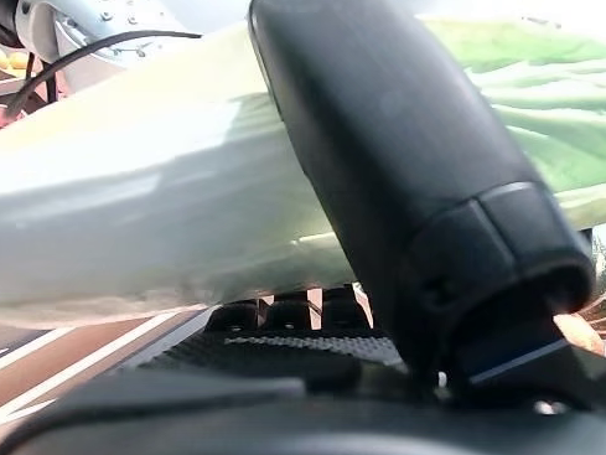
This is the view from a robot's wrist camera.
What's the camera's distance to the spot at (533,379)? ~5.4 cm
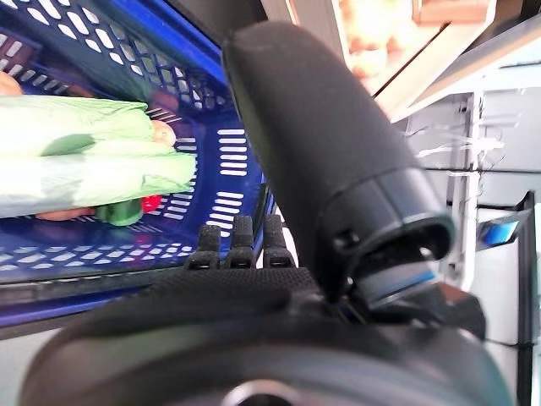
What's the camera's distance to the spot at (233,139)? ~46.1 cm
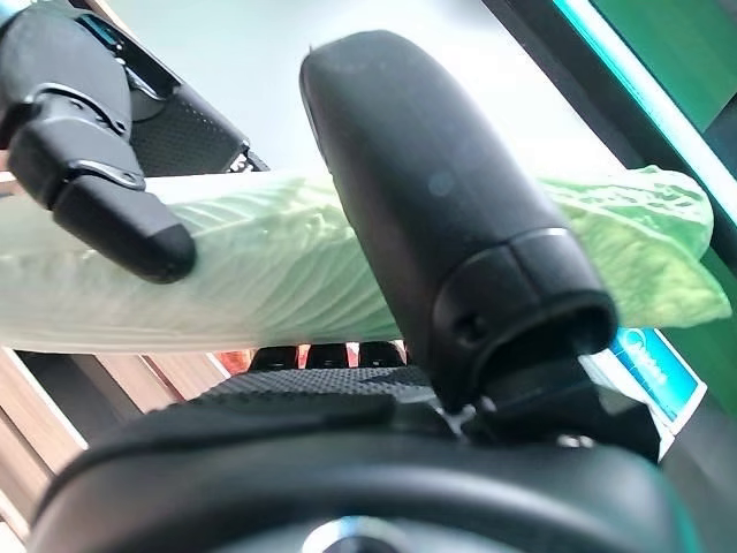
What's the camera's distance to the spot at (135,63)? ~17.8 cm
